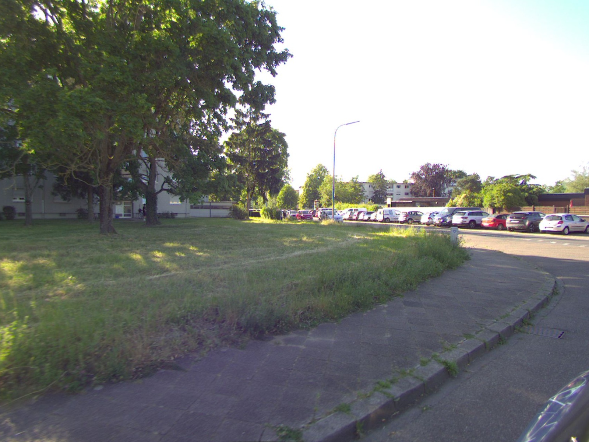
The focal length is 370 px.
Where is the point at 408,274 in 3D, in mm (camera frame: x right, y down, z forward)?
(2202, 999, 7314)

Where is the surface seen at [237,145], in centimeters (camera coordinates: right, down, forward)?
(-691, -877, 4359)

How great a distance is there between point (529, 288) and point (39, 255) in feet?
35.8

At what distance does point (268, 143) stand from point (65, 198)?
23.9 metres

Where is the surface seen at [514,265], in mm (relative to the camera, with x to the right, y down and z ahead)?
(5780, 1131, 10146)

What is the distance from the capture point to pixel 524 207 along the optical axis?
31.2m

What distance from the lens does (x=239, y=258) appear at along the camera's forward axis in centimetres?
887

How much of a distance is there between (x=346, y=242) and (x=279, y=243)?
7.46ft

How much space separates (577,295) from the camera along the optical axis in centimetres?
733

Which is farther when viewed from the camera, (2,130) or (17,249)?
(2,130)

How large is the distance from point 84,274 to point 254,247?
5.40 m

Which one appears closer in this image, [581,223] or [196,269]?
[196,269]

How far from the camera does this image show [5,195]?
3458 cm

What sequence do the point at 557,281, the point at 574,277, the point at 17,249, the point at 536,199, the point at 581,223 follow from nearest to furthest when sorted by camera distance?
the point at 557,281, the point at 574,277, the point at 17,249, the point at 581,223, the point at 536,199

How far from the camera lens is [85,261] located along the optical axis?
797cm

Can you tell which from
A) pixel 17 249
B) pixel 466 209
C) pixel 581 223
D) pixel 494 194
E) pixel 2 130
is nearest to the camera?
pixel 17 249

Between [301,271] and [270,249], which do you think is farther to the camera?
[270,249]

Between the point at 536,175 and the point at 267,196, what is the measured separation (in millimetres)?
31981

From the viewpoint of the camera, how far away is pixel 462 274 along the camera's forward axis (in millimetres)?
8295

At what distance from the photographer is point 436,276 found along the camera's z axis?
8022 millimetres

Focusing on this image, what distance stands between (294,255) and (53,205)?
38.2 m

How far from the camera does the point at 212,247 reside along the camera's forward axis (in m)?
11.2

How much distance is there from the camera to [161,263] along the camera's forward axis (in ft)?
25.9
